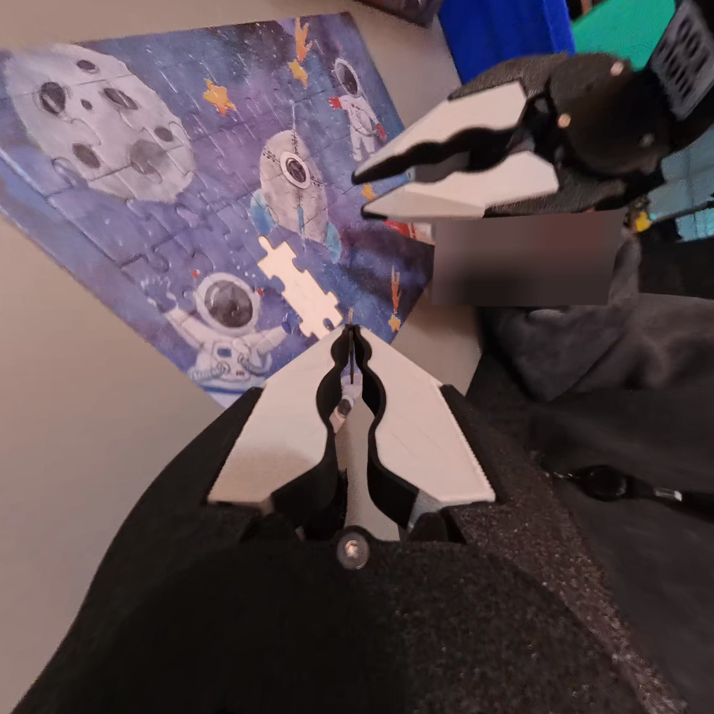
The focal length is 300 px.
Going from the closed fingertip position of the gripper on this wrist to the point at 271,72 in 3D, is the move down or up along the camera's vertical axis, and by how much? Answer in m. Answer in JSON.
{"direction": "up", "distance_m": 0.167}

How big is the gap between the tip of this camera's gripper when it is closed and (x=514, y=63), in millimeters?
171

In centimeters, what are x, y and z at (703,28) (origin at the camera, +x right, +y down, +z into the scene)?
(14.5, -13.8, 12.6)

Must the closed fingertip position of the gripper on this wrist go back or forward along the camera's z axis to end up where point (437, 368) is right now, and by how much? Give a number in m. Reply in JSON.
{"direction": "forward", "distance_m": 0.136}

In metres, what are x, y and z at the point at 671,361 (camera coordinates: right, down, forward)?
(0.325, 0.004, 0.309)

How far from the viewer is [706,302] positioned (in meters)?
0.318

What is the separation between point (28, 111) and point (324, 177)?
146 millimetres

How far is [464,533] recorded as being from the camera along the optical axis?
5.8 cm

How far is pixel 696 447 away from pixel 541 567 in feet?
1.131

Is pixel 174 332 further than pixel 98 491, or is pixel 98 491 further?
pixel 174 332

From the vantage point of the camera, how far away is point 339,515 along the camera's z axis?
0.626ft

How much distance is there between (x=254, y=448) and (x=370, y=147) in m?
0.270

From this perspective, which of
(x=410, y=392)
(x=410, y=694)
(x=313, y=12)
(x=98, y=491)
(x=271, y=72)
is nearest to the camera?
(x=410, y=694)

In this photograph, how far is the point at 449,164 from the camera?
18.8cm

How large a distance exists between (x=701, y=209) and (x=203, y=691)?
663.8 cm

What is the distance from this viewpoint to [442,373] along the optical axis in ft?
0.967

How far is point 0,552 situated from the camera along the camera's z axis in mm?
98

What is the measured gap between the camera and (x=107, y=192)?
0.127 meters

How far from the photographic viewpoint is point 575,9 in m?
1.900

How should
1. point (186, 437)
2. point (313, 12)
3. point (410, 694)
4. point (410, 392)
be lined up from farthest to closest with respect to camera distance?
point (313, 12)
point (186, 437)
point (410, 392)
point (410, 694)

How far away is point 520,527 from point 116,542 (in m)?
0.077

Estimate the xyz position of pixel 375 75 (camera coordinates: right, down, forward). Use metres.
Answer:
(0.016, -0.252, 0.269)

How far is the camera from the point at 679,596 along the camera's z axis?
0.698ft

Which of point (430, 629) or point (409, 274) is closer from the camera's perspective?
point (430, 629)

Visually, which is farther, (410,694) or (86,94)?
(86,94)

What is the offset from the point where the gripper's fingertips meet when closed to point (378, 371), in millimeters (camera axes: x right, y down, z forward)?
(7, 19, -51)
